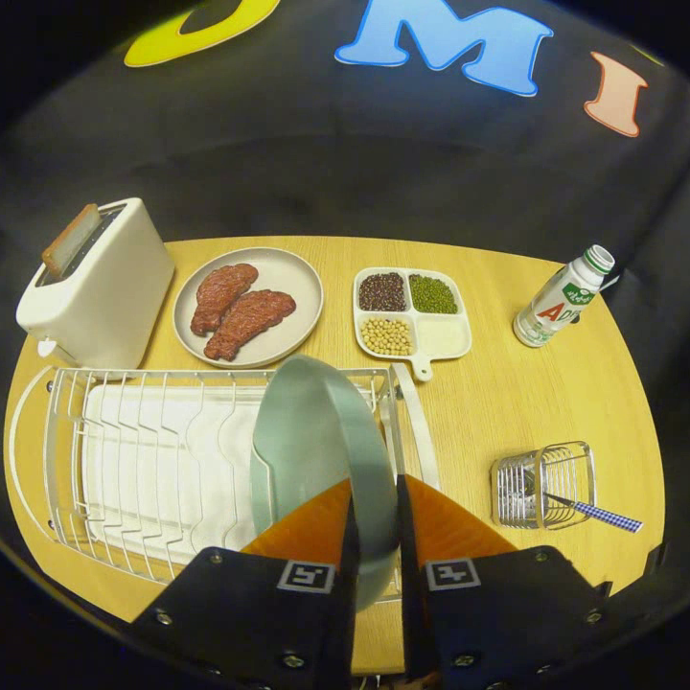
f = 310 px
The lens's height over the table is 34 centimetres.
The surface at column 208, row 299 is 2 centimetres above the table.
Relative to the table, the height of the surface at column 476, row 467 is 0 centimetres.
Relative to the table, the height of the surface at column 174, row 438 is 2 centimetres.
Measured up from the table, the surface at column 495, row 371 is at 0 centimetres.
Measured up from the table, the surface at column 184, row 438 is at 2 centimetres.
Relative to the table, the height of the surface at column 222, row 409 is 2 centimetres.
